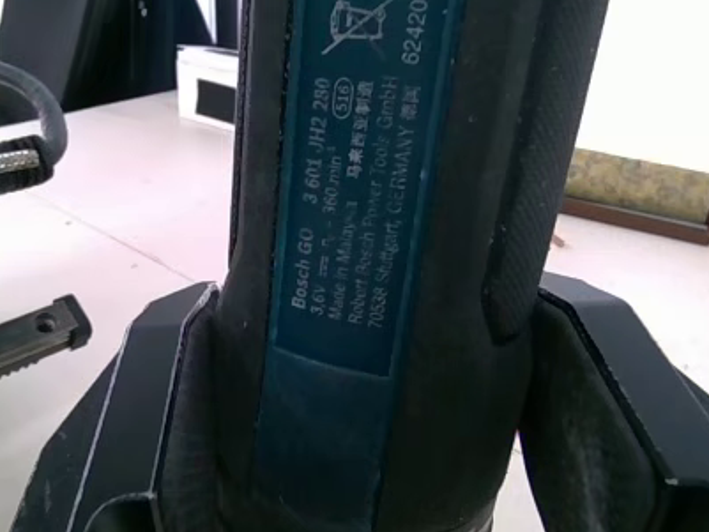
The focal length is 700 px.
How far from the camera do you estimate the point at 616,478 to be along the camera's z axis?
0.066m

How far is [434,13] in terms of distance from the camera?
62 millimetres

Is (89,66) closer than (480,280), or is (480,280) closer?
(480,280)

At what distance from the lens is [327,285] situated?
0.071 meters

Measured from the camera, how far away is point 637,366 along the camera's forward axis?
0.071 metres

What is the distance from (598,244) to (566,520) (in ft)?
1.565

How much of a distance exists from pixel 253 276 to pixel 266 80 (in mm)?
20

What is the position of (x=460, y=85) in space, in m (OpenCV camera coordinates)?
(0.009, -0.016, 0.063)

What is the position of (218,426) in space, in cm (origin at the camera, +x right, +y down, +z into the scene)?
(-1.6, 1.9, 8.3)

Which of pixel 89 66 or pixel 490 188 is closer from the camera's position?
pixel 490 188

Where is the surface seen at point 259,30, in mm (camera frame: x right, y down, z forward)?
(-9, -23, 67)

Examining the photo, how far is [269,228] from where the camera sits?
71mm

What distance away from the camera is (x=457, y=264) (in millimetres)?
69

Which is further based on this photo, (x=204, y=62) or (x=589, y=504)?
(x=204, y=62)

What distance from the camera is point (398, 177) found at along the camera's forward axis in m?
0.066

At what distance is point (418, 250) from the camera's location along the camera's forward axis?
2.68 inches

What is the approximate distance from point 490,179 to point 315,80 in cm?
1.9

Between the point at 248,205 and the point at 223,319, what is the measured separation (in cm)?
1.4

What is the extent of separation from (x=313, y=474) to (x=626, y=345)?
3.6cm

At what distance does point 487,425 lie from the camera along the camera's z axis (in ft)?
0.256

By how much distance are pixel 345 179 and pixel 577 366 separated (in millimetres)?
30
